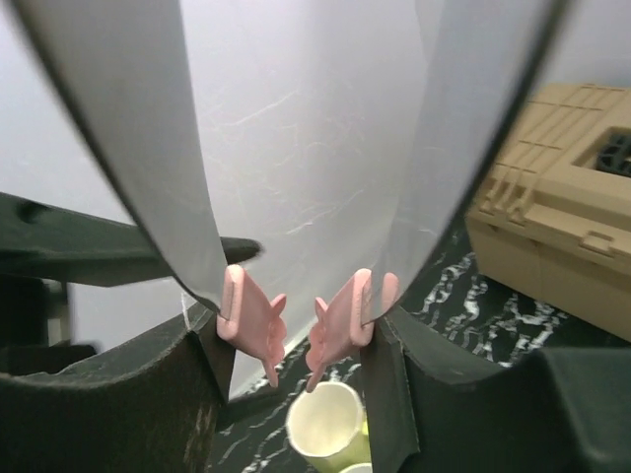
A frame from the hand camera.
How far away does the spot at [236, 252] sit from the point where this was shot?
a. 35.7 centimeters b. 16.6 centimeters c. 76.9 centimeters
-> b.
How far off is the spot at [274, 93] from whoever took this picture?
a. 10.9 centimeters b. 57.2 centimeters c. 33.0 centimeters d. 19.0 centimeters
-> b.
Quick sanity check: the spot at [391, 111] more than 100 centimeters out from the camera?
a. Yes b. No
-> b.
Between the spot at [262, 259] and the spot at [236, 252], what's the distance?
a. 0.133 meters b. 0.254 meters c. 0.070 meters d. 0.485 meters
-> d.
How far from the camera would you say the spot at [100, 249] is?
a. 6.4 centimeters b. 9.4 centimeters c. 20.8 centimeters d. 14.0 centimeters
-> d.
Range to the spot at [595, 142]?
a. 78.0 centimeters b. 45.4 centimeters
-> b.
